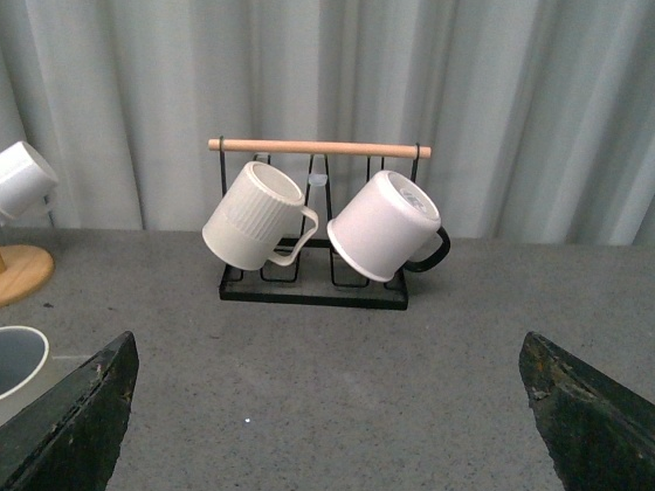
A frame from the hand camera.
### Is the cup @ (261, 205) found on the right side of the jaws from the camera's view?
1) Yes
2) No
2

